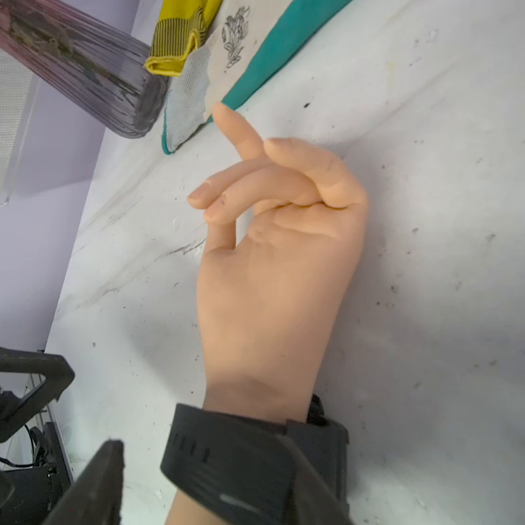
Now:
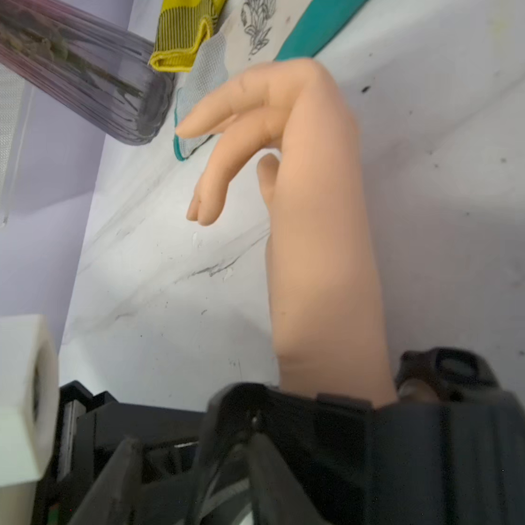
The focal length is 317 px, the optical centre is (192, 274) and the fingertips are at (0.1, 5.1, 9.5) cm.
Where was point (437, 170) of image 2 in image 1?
[345, 171]
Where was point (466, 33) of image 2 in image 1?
[373, 68]
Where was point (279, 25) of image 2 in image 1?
[249, 46]
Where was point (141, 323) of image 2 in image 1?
[125, 296]
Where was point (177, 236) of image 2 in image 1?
[160, 220]
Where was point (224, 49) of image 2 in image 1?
[208, 60]
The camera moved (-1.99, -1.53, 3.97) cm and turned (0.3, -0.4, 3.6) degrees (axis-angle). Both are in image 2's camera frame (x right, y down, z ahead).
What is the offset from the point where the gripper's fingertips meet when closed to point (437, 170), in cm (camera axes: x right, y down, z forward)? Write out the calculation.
In image 1: (345, 171)
Lens distortion: small
With the camera's turn undone = (345, 171) rotated by (-0.3, 0.4, -3.6) degrees = (341, 163)
Disparity in x = 341 − 437 = -96 px
Pixels from centre = 341 − 192 = 149 px
Depth = (focal length × move right − pixels from centre × move ahead) / disparity = (317 × (-1.99) − 149 × 3.97) / (-96) = (-630.83 − 591.53) / (-96) = -1222.36 / (-96) = 12.7 cm
Right of the camera ≈ 9.8 cm
Down from the camera ≈ -3.9 cm
From the fingertips = (right, down, depth) − fingertips = (9.8, -3.9, 12.7) − (0.1, 5.1, 9.5) = (9.7, -9.0, 3.2) cm
Between the fingers? no
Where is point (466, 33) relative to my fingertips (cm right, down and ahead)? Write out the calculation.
In image 1: (373, 68)
Lens distortion: small
With the camera's turn undone = (373, 68) rotated by (-0.3, 0.4, -3.6) degrees = (362, 59)
Disparity in x = 362 − 466 = -104 px
Pixels from centre = 362 − 192 = 170 px
Depth = (focal length × move right − pixels from centre × move ahead) / disparity = (317 × (-1.99) − 170 × 3.97) / (-104) = (-630.83 − 674.9) / (-104) = -1305.73 / (-104) = 12.6 cm
Right of the camera ≈ 10.9 cm
Down from the camera ≈ -9.0 cm
From the fingertips = (right, down, depth) − fingertips = (10.9, -9.0, 12.6) − (0.1, 5.1, 9.5) = (10.8, -14.1, 3.1) cm
Between the fingers? no
